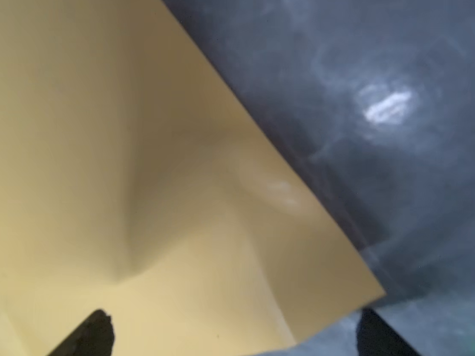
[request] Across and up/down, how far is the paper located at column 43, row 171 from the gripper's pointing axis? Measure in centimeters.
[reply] 6.1 centimeters to the left, 4.3 centimeters up
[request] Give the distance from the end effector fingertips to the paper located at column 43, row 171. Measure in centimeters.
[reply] about 7.7 centimeters
